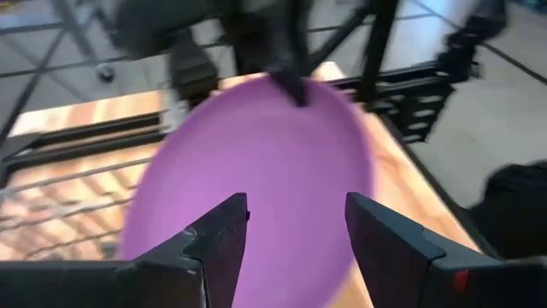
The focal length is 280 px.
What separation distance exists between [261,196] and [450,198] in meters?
0.399

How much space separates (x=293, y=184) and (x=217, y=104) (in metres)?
0.098

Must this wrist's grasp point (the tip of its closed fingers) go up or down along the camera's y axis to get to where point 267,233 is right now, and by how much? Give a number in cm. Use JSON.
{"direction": "down", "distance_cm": 3.2}

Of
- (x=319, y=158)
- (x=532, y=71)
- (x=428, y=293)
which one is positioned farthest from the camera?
(x=532, y=71)

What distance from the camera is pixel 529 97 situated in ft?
5.664

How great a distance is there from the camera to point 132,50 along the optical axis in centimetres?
14.6

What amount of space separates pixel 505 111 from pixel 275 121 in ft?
6.568

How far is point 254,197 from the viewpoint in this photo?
204 millimetres

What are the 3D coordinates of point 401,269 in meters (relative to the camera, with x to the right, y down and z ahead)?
(0.032, 0.029, 0.071)

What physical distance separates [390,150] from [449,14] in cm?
277.0

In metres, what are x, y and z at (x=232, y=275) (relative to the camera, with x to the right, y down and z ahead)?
(-0.012, 0.034, 0.079)

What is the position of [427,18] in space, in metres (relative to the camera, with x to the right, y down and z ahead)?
(1.397, -1.270, 2.518)

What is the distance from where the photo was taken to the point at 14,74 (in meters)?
2.141

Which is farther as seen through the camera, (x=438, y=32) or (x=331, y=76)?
(x=438, y=32)

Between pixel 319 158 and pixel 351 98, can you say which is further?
pixel 351 98

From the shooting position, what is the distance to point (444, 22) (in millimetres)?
2449

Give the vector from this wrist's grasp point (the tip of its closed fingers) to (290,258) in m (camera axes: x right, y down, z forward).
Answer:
(-0.002, 0.041, 0.054)

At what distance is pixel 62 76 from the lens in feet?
6.886

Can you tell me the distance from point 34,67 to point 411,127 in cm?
278.7

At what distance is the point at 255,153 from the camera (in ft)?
0.723

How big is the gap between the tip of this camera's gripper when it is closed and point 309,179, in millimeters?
79

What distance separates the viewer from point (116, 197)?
47.4cm

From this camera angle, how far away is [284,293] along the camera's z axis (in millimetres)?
153

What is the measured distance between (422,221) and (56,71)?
271.2 cm

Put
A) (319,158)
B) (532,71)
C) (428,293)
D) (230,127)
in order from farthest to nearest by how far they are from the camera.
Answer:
(532,71)
(230,127)
(319,158)
(428,293)

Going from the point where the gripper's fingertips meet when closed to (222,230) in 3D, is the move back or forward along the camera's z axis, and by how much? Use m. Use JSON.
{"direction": "back", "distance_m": 0.039}

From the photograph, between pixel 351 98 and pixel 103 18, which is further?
pixel 103 18
